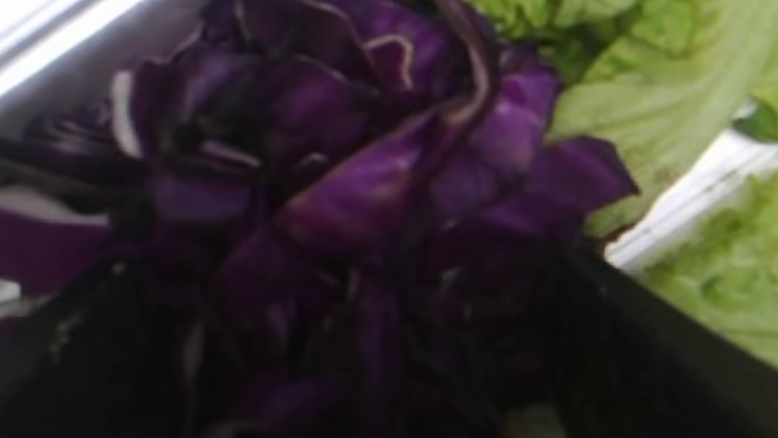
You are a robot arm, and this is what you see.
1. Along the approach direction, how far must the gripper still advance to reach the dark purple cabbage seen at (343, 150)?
Something like 1.0 cm.
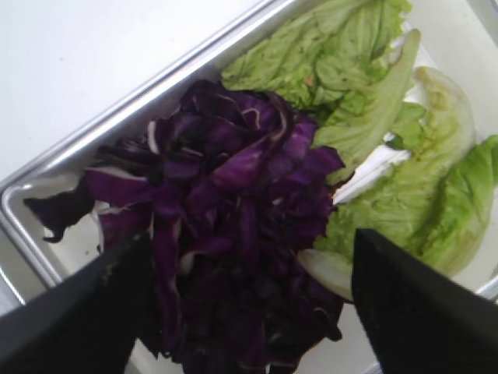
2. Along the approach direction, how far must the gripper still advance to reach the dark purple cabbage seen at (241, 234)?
Something like 3.8 cm.
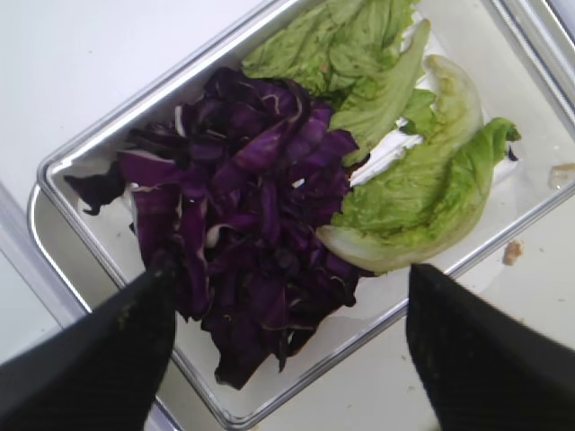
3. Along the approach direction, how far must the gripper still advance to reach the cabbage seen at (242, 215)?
Something like 8.0 cm.
